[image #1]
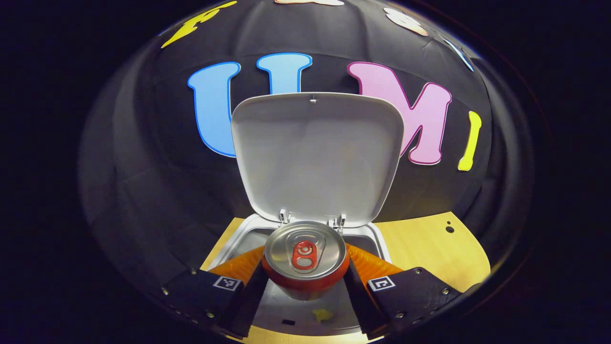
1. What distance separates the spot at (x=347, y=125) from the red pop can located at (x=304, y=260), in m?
0.139m
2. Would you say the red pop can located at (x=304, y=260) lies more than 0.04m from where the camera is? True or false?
true
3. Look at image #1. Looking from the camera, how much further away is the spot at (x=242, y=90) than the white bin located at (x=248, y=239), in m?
0.088m
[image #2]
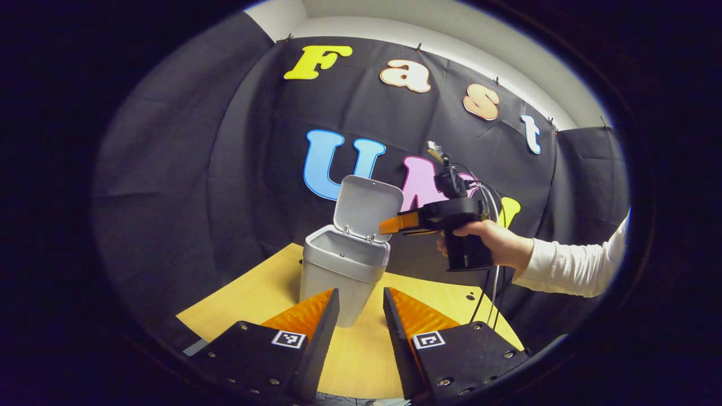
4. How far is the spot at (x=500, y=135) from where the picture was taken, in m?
0.611m
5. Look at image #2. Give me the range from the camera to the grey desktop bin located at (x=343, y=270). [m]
0.378m
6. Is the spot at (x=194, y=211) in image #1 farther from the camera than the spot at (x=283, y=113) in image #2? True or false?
false
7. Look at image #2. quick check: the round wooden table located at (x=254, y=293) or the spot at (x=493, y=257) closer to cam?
the spot at (x=493, y=257)
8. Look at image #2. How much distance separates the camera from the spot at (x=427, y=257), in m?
0.790m
